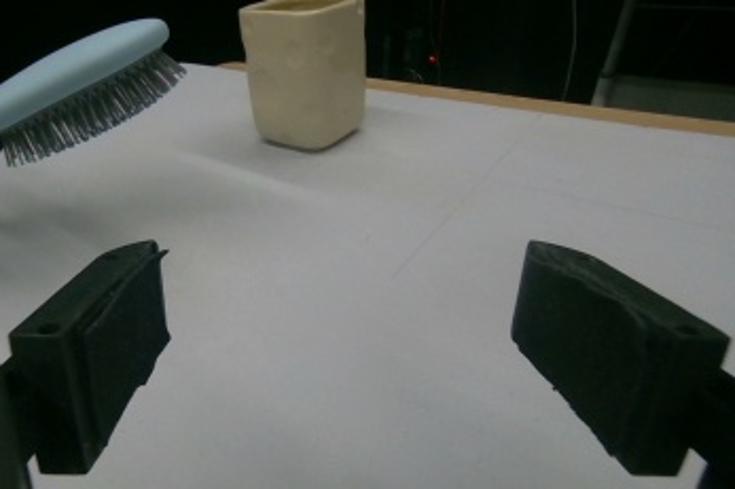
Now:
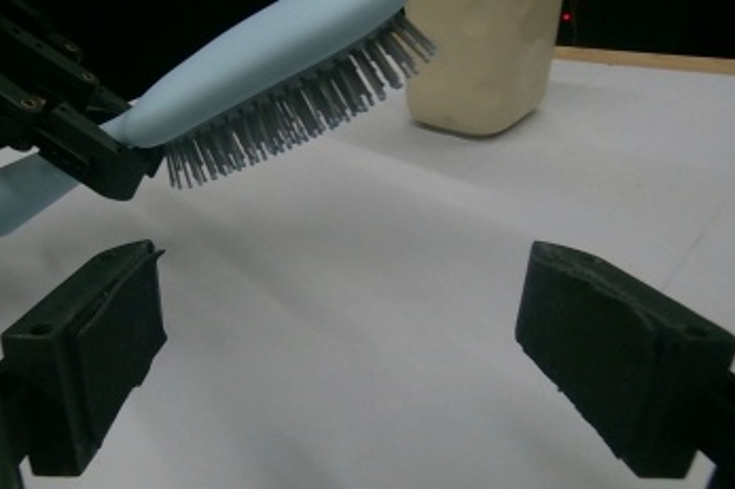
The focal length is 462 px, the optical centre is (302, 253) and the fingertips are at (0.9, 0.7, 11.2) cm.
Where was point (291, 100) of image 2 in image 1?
[91, 103]
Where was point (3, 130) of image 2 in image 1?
out of view
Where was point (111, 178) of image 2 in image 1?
out of view
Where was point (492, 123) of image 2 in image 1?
[318, 139]
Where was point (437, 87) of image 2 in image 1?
[273, 110]
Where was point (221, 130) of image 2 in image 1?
[44, 123]
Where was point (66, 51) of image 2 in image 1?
out of view
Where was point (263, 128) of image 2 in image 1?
[75, 122]
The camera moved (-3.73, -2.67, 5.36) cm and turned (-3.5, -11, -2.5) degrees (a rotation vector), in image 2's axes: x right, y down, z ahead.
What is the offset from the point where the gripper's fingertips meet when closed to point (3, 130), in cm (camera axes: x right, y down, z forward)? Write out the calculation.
Same point in image 1: out of view, so can't triangulate
Estimated depth ≈ 17.0 cm
Right of the camera = (x - centre x) × depth / focal length = (3 - 302) × 17.0 / 462 = -11.0 cm
Down from the camera = (y - centre y) × depth / focal length = (130 - 253) × 17.0 / 462 = -4.5 cm
From the fingertips = (right, down, depth) - fingertips = (-11.0, -4.5, 17.0) - (0.9, 0.7, 11.2) = (-11.9, -5.2, 5.8) cm
Between the fingers? no
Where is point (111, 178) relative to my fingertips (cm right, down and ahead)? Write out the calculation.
Same point in image 1: out of view, so can't triangulate
Estimated depth ≈ 18.3 cm
Right of the camera = (x - centre x) × depth / focal length = (111 - 302) × 18.3 / 462 = -7.6 cm
Down from the camera = (y - centre y) × depth / focal length = (178 - 253) × 18.3 / 462 = -3.0 cm
From the fingertips = (right, down, depth) - fingertips = (-7.6, -3.0, 18.3) - (0.9, 0.7, 11.2) = (-8.5, -3.7, 7.1) cm
Between the fingers? no
